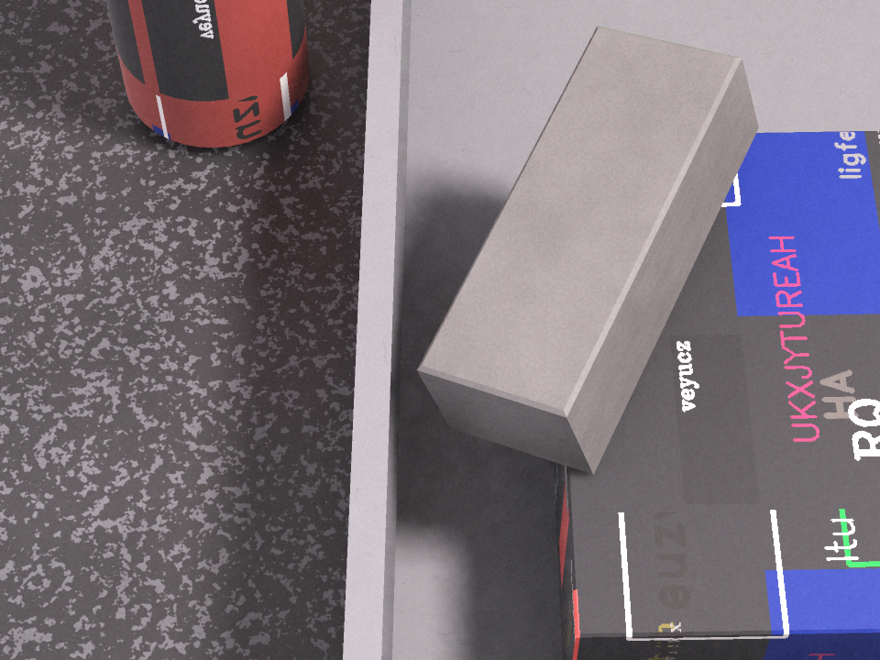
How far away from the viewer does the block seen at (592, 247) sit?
Approx. 0.558 metres.

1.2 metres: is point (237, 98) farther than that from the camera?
No.

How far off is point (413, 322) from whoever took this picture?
Approx. 0.662 metres.

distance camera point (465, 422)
Approx. 0.574 metres.

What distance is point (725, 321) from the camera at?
Approx. 0.591 metres.

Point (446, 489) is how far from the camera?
Approx. 0.629 metres.

